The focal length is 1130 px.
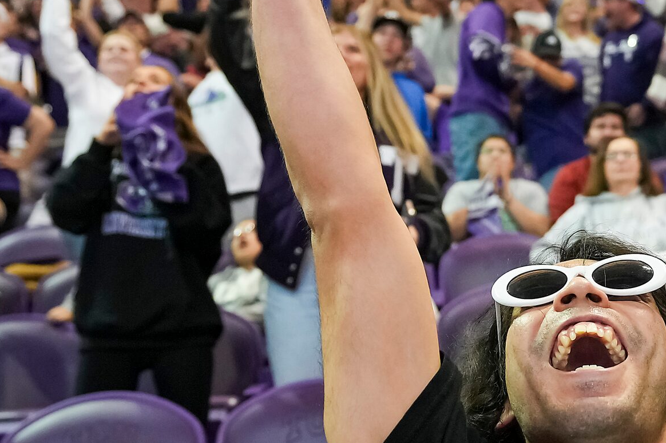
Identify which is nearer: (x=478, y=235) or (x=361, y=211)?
(x=361, y=211)

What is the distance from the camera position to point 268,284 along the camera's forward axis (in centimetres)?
321

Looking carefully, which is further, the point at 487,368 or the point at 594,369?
the point at 487,368

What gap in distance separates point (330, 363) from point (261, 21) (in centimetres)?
41

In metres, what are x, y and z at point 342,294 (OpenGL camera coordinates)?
(0.01, -0.08, -1.28)

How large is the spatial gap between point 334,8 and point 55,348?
253 centimetres

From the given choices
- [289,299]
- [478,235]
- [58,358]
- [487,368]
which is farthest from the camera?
[478,235]

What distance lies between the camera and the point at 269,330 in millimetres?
3216

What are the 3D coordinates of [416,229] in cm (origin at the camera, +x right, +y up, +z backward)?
(23, -2, -314)

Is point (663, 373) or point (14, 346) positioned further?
point (14, 346)

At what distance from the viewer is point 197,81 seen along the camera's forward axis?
4.96 m

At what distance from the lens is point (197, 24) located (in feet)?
11.4

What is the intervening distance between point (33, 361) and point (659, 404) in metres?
2.72

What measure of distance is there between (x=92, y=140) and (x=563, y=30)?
2.90 meters

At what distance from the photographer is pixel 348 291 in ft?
4.18

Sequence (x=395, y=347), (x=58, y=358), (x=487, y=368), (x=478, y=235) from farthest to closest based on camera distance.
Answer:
(x=478, y=235) > (x=58, y=358) > (x=487, y=368) > (x=395, y=347)

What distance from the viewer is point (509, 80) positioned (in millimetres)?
4777

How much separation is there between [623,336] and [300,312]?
1.84 meters

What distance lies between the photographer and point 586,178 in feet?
13.1

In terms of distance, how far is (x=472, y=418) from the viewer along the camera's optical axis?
156 cm

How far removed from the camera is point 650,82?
4.97m

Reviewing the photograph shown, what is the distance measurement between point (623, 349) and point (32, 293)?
3.72m

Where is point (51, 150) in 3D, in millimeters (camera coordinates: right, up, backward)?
(-1680, 432, -6929)
